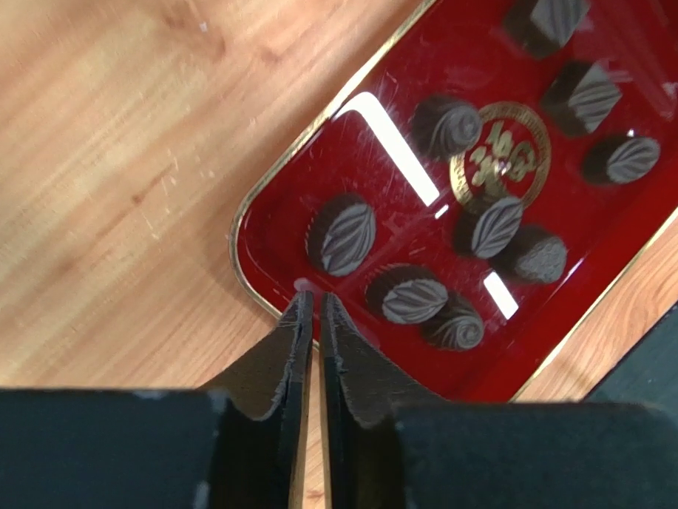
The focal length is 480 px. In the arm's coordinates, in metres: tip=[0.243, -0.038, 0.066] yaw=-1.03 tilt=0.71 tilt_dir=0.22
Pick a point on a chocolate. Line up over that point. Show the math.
Chocolate: pixel (347, 234)
Where the gripper would land: (281, 263)
Gap right in the image ~ 0.026 m
Gap up in the image ~ 0.014 m
Image right, in the arm's axes = (cos(yaw), sin(yaw)) = (cos(-1.03), sin(-1.03)) = (0.515, -0.857)
Image up, in the arm's axes = (-sin(yaw), cos(yaw)) = (0.857, 0.515)
Move = gap right * image right + gap up * image up = 0.026 * (0.515, -0.857) + 0.014 * (0.857, 0.515) = (0.025, -0.015) m
Goal = tip + move = (0.243, -0.038) + (0.025, -0.015) = (0.268, -0.053) m
Length of the move = sqrt(0.025**2 + (-0.015)**2) = 0.029 m
Already lined up (within 0.02 m)? 0.029 >= 0.02, so no
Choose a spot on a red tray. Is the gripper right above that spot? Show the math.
Red tray: pixel (667, 55)
Where the gripper would land: (281, 263)
Gap right in the image ~ 0.197 m
Gap up in the image ~ 0.097 m
Image right, in the arm's axes = (cos(yaw), sin(yaw)) = (cos(-1.03), sin(-1.03)) = (0.515, -0.857)
Image up, in the arm's axes = (-sin(yaw), cos(yaw)) = (0.857, 0.515)
Move = gap right * image right + gap up * image up = 0.197 * (0.515, -0.857) + 0.097 * (0.857, 0.515) = (0.185, -0.119) m
Goal = tip + move = (0.243, -0.038) + (0.185, -0.119) = (0.428, -0.157) m
Length of the move = sqrt(0.185**2 + (-0.119)**2) = 0.220 m
Lined up (within 0.02 m)? 0.220 >= 0.02, so no
